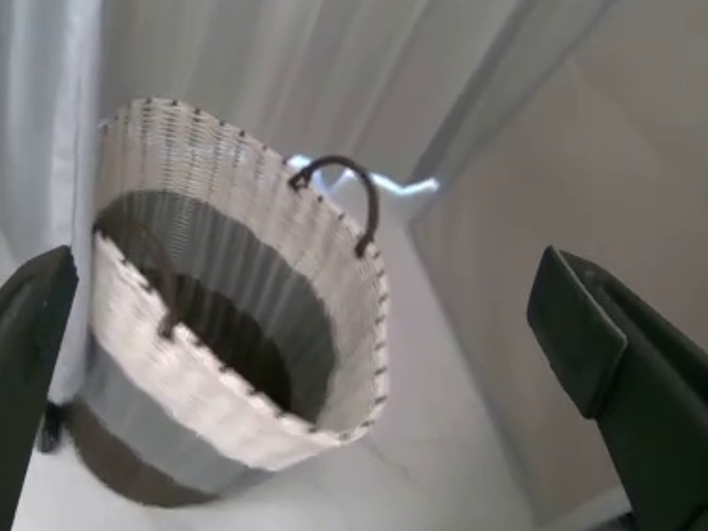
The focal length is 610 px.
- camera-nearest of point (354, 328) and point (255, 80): point (354, 328)
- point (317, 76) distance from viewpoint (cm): 142
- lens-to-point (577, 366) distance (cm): 17
